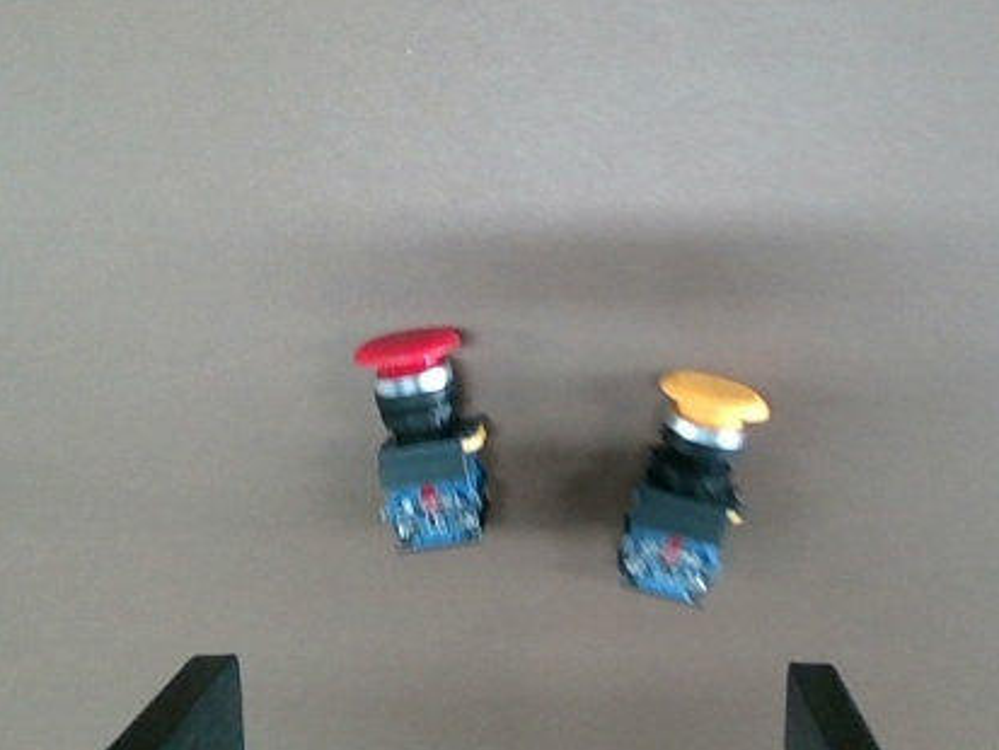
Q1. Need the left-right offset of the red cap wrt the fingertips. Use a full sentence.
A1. Relative to the jaws, the side-to-side position of the red cap is 5.2 cm left.

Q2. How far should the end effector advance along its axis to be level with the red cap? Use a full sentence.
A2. The approach-axis offset between the TCP and the red cap is 17.4 cm.

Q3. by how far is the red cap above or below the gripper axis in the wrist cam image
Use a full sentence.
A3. In the wrist view, the vertical jog that puts the tool tip in line with the red cap is 3.7 cm up.

